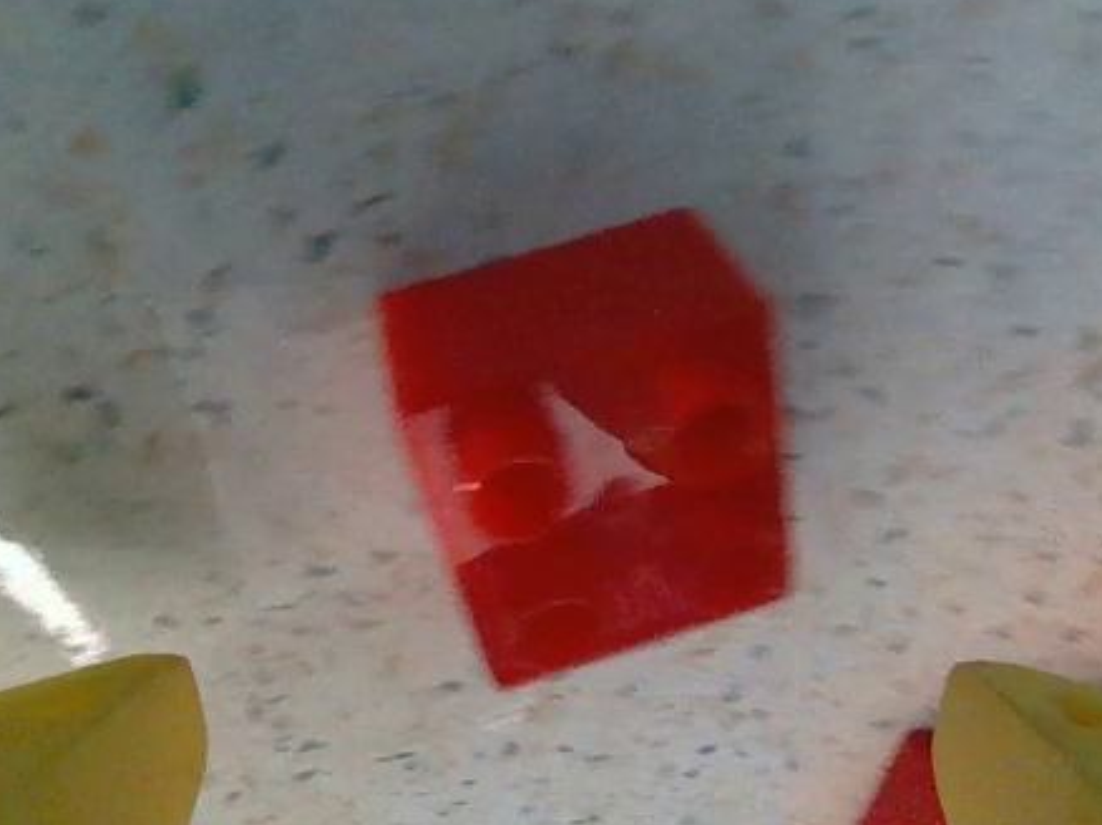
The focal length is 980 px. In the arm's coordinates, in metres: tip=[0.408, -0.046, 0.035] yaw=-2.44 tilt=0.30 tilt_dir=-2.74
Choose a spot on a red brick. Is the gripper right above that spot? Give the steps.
Red brick: at (579, 476)
Spot straight below the gripper: (513, 554)
Offset right in the image ≈ 0.001 m
Offset up in the image ≈ 0.028 m
Image right, in the arm's axes = (cos(yaw), sin(yaw)) = (cos(-2.44), sin(-2.44)) = (-0.764, -0.645)
Image up, in the arm's axes = (-sin(yaw), cos(yaw)) = (0.645, -0.764)
Move = offset right × image right + offset up × image up = 0.001 × (-0.764, -0.645) + 0.028 × (0.645, -0.764) = (0.017, -0.022) m
New position = tip + move = (0.408, -0.046) + (0.017, -0.022) = (0.425, -0.068) m
Length of the move = √(0.017² + (-0.022)²) = 0.028 m
Lined up (within 0.02 m)? 0.028 ≥ 0.02, so no
